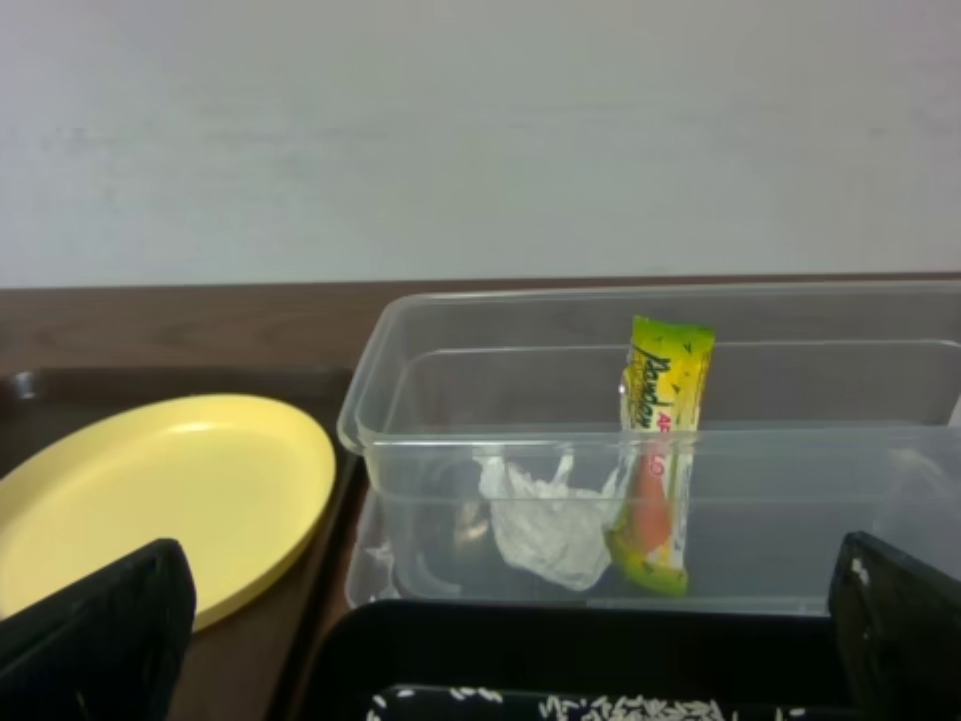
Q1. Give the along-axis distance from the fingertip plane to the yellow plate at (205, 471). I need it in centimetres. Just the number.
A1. 24.5

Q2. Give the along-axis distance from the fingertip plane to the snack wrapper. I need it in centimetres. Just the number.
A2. 21.8

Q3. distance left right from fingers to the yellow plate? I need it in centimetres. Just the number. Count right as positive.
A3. -17.4

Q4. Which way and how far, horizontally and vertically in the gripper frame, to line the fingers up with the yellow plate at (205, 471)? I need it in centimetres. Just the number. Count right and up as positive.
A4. (-17.4, -14.8)

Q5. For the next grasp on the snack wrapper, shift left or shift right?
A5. right

